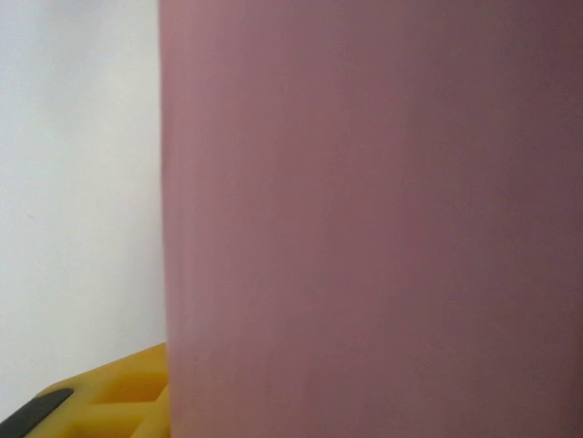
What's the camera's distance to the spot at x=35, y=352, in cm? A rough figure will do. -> 28 cm.
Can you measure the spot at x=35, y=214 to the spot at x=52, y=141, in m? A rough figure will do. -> 0.06 m.
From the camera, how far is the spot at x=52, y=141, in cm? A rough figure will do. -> 30 cm.
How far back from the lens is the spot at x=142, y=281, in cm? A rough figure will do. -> 25 cm.
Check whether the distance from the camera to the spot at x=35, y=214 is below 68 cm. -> Yes.
